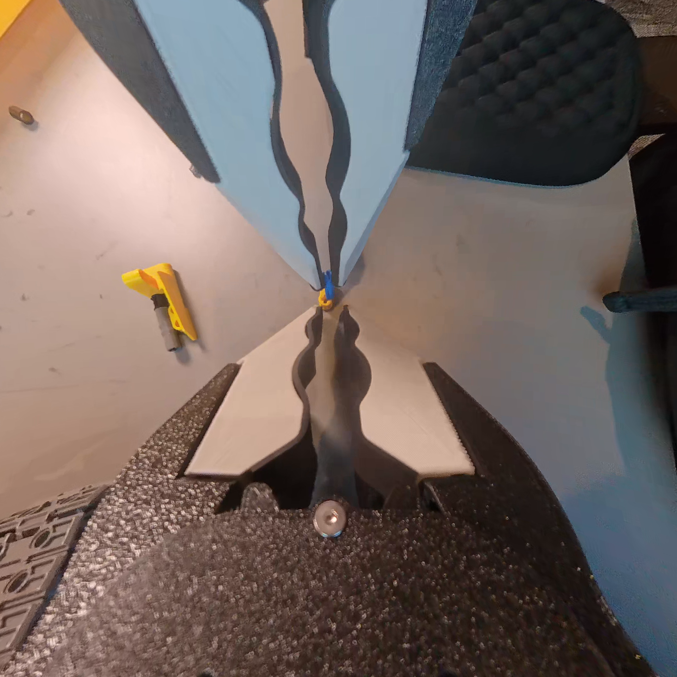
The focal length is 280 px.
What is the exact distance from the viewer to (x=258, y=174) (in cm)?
8.8

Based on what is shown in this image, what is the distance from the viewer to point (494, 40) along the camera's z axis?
6.58 inches

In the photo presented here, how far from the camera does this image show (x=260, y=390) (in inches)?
3.35

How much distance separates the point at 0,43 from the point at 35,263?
17.1 cm

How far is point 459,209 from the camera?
0.557 ft

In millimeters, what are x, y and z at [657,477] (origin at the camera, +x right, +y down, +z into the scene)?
(157, 68, 140)

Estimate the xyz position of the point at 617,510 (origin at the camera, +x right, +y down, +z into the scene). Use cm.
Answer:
(13.5, 8.3, 13.7)

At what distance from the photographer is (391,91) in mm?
78

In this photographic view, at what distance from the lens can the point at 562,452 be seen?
0.143m

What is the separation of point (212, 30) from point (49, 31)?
10.21 inches

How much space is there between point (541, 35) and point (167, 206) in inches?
9.61

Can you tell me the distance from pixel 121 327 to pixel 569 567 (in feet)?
0.650

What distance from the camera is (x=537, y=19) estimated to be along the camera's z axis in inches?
6.69

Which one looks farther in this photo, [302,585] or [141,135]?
[141,135]

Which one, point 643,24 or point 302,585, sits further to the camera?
point 643,24

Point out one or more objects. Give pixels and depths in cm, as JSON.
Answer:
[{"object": "pale grey table", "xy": [458, 256], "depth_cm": 16.4}, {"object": "grey cylinder", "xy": [163, 303], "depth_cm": 15.3}, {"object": "black quilted cushion", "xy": [542, 91], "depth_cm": 16.0}]

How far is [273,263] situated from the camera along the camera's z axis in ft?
0.538

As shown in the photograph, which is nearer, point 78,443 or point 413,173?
point 78,443
